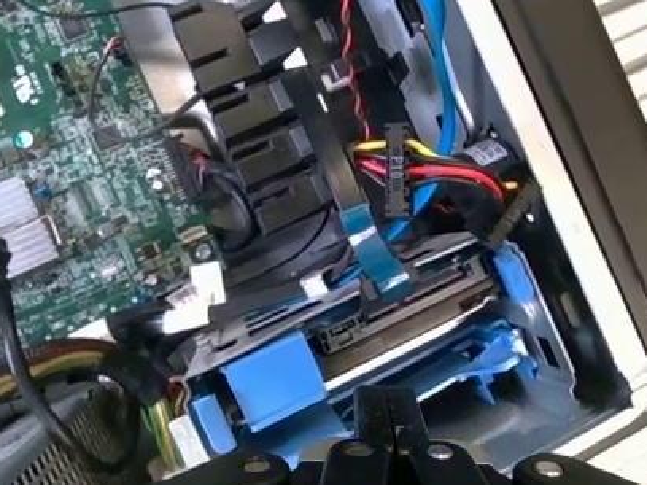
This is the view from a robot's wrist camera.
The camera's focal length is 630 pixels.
Input: Give me the range from the camera to the surface at column 592, row 298.
Output: 19.3 cm
Input: The surface at column 129, row 108 closer than 24 cm to the lens?
Output: no
Input: How far is the surface at column 371, row 361 to the surface at column 129, row 108?
Output: 19.8 cm
Input: How far is the surface at column 102, row 306 from me, looking through this camera?
Output: 31.8 cm
Input: Distance of the surface at column 307, row 279 relative to the surface at column 45, row 247?
Output: 14.2 cm
Input: Camera distance of the surface at column 581, row 232?
Output: 19.3 cm
Input: How far away from the viewer does the surface at column 307, row 279 sit?
Output: 25.2 cm
